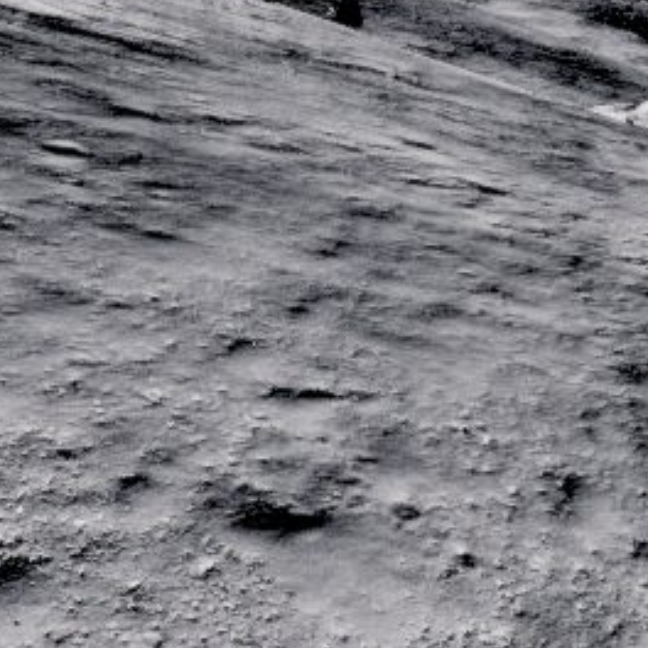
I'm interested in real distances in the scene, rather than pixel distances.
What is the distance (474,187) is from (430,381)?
981 centimetres

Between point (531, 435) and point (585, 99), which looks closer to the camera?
point (531, 435)

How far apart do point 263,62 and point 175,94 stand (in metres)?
7.11

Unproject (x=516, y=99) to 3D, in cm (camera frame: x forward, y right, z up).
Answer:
(3228, 837, 976)

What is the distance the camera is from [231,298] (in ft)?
34.7

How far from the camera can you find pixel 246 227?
12771mm

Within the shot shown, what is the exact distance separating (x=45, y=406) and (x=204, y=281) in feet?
11.3

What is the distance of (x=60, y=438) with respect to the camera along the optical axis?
7.45 metres

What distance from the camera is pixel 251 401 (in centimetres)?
872

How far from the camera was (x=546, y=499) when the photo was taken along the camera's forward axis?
339 inches

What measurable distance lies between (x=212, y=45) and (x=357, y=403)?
1903cm

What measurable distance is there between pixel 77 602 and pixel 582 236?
14.5 metres

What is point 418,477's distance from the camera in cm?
835

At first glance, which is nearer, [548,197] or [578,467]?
[578,467]

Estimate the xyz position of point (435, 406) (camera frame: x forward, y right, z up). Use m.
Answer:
(9.64, 1.38, -0.92)

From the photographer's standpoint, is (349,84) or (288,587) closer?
(288,587)

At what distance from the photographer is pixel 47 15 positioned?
867 inches

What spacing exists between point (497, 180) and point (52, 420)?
48.9ft

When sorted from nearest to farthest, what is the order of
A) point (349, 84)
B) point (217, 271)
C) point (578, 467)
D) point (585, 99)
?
point (578, 467) < point (217, 271) < point (349, 84) < point (585, 99)

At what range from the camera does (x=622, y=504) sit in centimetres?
890

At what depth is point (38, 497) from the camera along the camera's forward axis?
6786 mm

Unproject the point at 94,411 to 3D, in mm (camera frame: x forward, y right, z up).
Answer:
(7898, -2154, -759)

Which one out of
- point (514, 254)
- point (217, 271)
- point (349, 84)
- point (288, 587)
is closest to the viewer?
point (288, 587)
